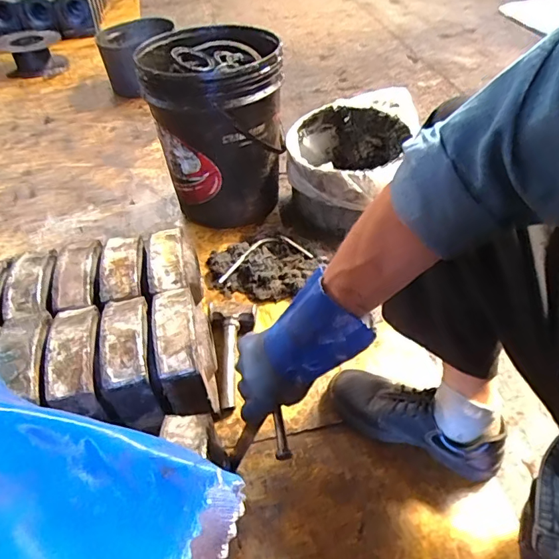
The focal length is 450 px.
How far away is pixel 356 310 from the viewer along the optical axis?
1.590 feet

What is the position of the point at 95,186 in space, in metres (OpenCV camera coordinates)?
(-0.564, -0.287, 1.370)

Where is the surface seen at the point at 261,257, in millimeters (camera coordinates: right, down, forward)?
(-40, -49, 1004)

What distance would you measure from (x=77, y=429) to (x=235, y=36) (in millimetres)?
1276

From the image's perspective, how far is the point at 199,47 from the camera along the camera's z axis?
1.160 m

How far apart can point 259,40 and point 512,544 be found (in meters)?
1.269

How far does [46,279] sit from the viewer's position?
781 mm

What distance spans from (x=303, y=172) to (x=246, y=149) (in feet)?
0.471

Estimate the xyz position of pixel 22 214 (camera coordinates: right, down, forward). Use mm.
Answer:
(-731, -186, 1270)

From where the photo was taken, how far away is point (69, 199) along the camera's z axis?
4.362 feet

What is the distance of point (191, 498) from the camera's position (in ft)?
0.388

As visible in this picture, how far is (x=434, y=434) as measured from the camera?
66.1 cm

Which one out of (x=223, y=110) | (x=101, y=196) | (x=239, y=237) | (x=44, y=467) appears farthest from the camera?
(x=101, y=196)

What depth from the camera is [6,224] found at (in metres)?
1.245

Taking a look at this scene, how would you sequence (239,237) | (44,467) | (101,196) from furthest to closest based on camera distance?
1. (101,196)
2. (239,237)
3. (44,467)

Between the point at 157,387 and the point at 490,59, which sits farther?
the point at 490,59

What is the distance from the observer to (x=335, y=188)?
0.991m

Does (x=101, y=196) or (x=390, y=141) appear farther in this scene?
(x=101, y=196)

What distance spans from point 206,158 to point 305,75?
1.421 metres

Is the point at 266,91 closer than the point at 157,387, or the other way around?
the point at 157,387

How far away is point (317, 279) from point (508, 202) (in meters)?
0.211

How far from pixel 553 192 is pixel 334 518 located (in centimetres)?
55.2

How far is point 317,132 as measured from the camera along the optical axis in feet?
4.034
